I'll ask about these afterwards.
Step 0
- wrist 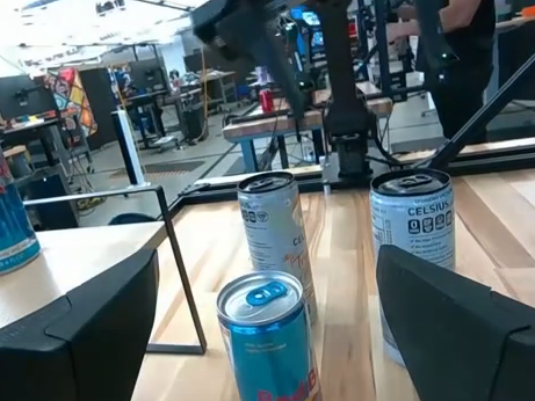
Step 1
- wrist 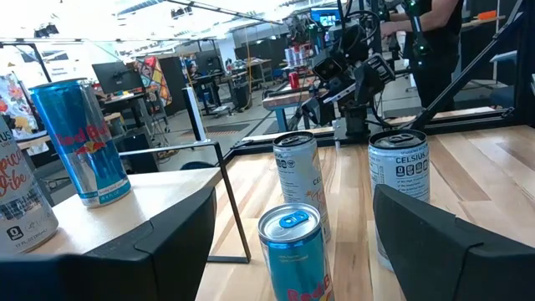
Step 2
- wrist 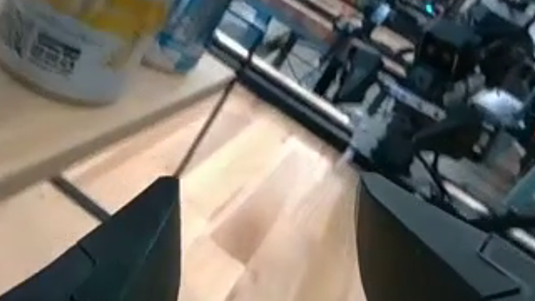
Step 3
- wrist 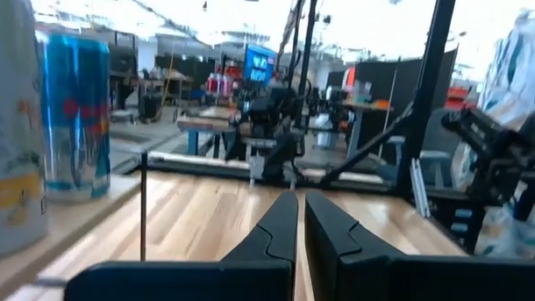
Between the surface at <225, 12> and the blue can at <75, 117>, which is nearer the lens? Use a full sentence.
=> Looking at the blue can at <75, 117> and the surface at <225, 12>, what sits nearer the lens is the blue can at <75, 117>.
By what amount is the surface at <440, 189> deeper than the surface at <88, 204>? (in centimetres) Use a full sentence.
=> Taking the surface at <88, 204> as the reference, the surface at <440, 189> is farther away by 58.2 cm.
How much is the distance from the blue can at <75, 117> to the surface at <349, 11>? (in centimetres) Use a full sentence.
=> In the real scene, the blue can at <75, 117> and the surface at <349, 11> are separated by 480.5 cm, point to point.
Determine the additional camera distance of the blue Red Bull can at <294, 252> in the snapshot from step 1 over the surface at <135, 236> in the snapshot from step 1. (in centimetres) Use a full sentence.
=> The blue Red Bull can at <294, 252> in the snapshot from step 1 is more remote from the camera than the surface at <135, 236> in the snapshot from step 1 by 13.6 cm.
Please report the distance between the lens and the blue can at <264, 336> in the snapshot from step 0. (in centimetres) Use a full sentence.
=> The blue can at <264, 336> in the snapshot from step 0 sits 20.3 cm from the camera.
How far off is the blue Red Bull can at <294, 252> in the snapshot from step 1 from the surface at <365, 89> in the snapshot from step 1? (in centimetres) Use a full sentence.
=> The straight-line distance between the surface at <365, 89> in the snapshot from step 1 and the blue Red Bull can at <294, 252> in the snapshot from step 1 is 36.2 cm.
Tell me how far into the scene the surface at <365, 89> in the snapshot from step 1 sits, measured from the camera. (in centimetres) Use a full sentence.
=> Along the camera's viewing axis, the surface at <365, 89> in the snapshot from step 1 is 47.5 cm out.
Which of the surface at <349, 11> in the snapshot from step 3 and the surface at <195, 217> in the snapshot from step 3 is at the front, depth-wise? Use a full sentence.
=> Weighing the surface at <349, 11> in the snapshot from step 3 against the surface at <195, 217> in the snapshot from step 3 for camera distance, the nearer is the surface at <195, 217> in the snapshot from step 3.
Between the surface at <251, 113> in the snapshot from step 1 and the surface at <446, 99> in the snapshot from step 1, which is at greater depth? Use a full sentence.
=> For the surface at <251, 113> in the snapshot from step 1 versus the surface at <446, 99> in the snapshot from step 1, the deeper object is the surface at <251, 113> in the snapshot from step 1.
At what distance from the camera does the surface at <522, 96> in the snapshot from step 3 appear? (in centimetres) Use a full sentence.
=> The estimated depth of the surface at <522, 96> in the snapshot from step 3 from the camera is 208.8 cm.
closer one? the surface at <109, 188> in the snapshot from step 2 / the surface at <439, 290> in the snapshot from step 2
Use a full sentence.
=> The surface at <109, 188> in the snapshot from step 2 and the surface at <439, 290> in the snapshot from step 2 differ in depth, and the closer of them is the surface at <439, 290> in the snapshot from step 2.
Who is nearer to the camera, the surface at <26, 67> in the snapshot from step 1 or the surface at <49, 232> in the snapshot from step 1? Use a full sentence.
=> In the depth comparison of the surface at <26, 67> in the snapshot from step 1 and the surface at <49, 232> in the snapshot from step 1, the closer one is the surface at <49, 232> in the snapshot from step 1.
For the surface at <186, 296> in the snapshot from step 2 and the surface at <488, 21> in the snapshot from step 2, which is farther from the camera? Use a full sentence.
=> Given the surface at <186, 296> in the snapshot from step 2 and the surface at <488, 21> in the snapshot from step 2, the farther one from the lens is the surface at <488, 21> in the snapshot from step 2.
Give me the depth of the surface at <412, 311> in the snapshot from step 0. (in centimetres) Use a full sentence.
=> The camera sees the surface at <412, 311> in the snapshot from step 0 at a depth of 9.0 cm.
